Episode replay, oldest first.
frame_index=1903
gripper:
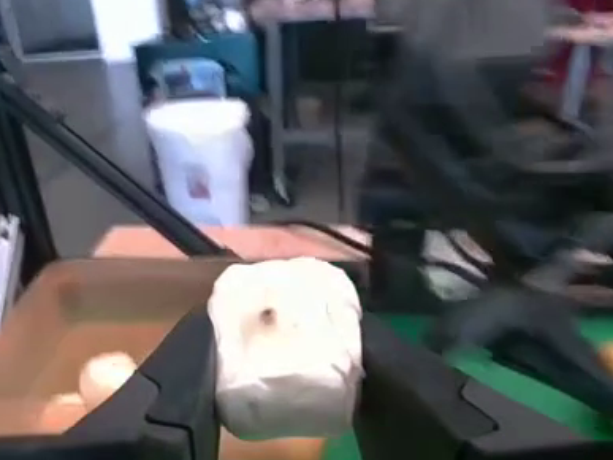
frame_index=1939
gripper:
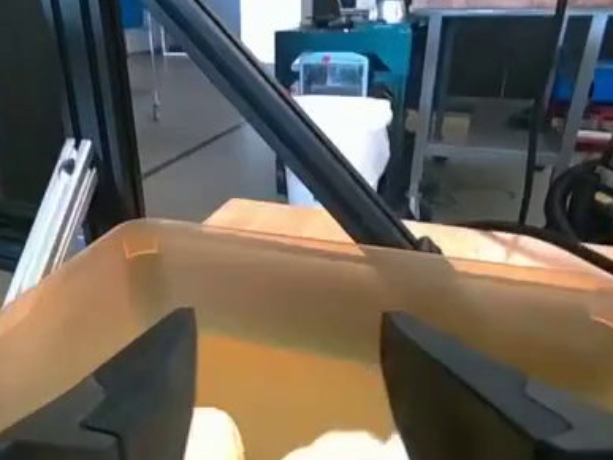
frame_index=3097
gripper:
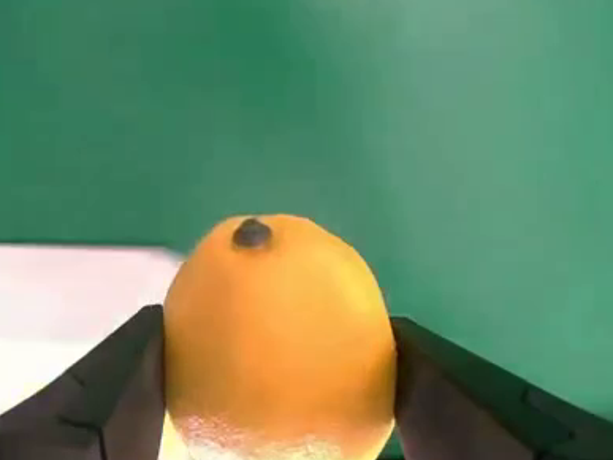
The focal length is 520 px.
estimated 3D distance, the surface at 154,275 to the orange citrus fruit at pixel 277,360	0.16 metres.
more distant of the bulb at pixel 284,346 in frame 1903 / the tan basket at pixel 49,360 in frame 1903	The tan basket.
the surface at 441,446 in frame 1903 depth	0.07 metres.
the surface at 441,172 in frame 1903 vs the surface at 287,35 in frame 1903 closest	The surface at 441,172 in frame 1903.
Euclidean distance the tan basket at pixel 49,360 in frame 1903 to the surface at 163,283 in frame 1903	0.12 metres.
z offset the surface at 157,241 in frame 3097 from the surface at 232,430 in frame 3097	0.16 metres.
